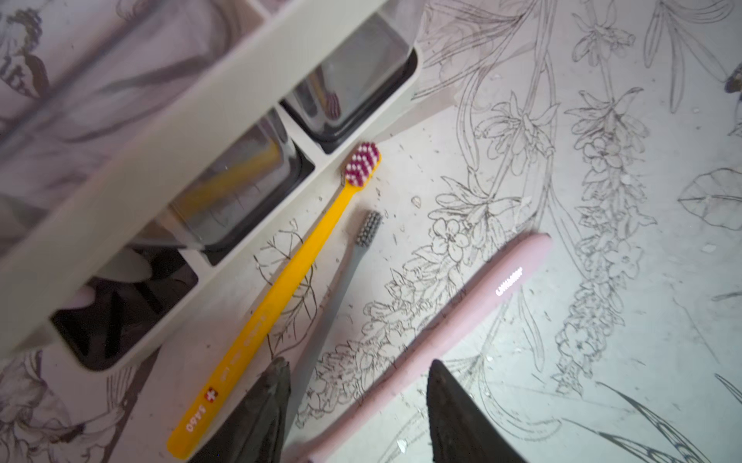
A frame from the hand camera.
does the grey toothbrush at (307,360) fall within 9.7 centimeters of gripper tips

yes

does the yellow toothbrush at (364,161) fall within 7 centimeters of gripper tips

no

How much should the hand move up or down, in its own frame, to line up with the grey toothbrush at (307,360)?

3.4 centimeters down

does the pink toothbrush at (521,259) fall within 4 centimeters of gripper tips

no

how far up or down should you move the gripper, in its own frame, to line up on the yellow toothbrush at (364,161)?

5.5 centimeters up

